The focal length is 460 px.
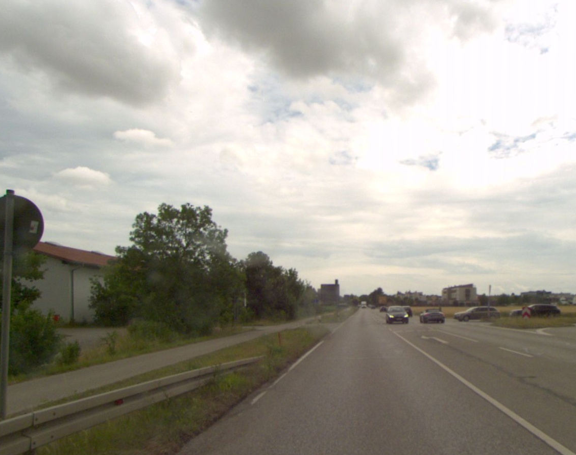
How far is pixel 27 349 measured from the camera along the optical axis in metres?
14.1

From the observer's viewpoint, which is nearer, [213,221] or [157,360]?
[157,360]

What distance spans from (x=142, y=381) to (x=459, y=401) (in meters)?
8.12

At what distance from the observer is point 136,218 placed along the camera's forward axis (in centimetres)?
3160

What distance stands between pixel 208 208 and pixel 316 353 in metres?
18.2

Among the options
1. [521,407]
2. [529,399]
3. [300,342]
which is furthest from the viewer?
[300,342]

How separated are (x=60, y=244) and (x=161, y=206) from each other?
37431 mm

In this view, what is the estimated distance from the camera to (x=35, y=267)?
130ft

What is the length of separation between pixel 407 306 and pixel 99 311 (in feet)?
123

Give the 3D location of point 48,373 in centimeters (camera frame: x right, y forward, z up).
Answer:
(-701, 1479, -443)

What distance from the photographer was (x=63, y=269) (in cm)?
4845

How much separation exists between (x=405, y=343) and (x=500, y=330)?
10.1m

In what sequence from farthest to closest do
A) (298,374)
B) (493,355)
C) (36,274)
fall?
1. (36,274)
2. (493,355)
3. (298,374)

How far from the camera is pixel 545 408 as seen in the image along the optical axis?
6353 mm

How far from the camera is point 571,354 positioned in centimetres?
1259

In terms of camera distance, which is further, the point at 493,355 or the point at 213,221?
the point at 213,221

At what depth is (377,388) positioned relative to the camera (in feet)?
29.2

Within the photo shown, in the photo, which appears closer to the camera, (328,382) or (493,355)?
(328,382)

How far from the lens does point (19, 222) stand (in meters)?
5.08

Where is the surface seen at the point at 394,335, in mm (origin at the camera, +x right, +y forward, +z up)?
(5973, 24705, -5922)

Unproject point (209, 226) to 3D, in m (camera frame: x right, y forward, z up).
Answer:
(-4.82, 32.33, -0.10)

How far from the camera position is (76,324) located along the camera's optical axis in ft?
151

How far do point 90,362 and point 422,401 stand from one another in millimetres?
14427
